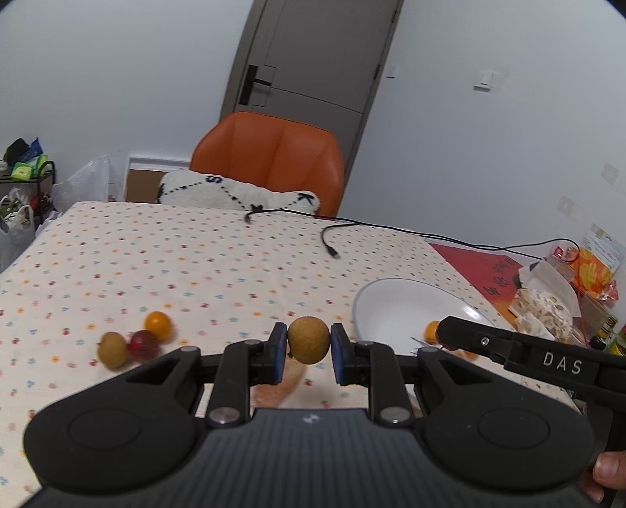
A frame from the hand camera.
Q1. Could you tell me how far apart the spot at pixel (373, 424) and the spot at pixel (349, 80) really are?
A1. Roughly 1.88 m in a straight line.

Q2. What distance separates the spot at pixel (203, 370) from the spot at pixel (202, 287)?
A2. They're about 0.22 m apart.

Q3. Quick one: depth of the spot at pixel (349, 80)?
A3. 1.53 m, roughly.

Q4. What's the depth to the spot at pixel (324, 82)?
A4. Looks like 1.49 m.

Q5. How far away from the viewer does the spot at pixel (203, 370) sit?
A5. Looks like 0.09 m.

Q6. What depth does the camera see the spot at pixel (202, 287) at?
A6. Roughly 0.30 m from the viewpoint.

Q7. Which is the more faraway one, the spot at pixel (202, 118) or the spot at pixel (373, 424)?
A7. It's the spot at pixel (202, 118).

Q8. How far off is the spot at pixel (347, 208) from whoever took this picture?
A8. The depth is 1.88 m.

